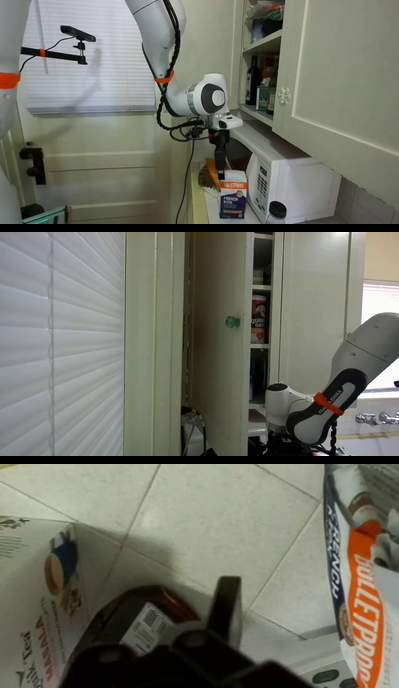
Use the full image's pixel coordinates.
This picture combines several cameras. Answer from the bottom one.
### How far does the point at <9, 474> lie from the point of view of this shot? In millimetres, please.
About 369 millimetres.

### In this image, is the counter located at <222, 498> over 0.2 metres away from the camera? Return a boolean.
true

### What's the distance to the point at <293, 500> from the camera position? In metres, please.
Looks like 0.326 metres.

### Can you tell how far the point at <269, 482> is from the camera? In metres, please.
Looks like 0.323 metres.

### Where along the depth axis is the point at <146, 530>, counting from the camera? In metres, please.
0.368 metres, roughly.

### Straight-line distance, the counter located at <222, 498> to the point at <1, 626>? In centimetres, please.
I get 15.9 centimetres.

